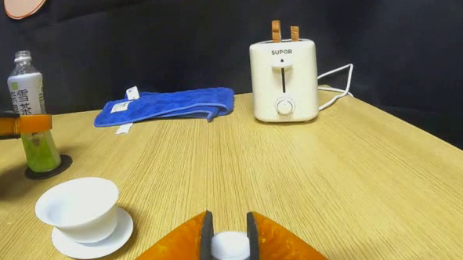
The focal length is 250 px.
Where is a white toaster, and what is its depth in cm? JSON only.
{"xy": [284, 64], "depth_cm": 42.3}
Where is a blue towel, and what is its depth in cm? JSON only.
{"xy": [201, 103], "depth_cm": 59.5}
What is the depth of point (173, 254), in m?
0.095
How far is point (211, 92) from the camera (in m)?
0.682
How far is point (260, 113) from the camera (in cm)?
48.3
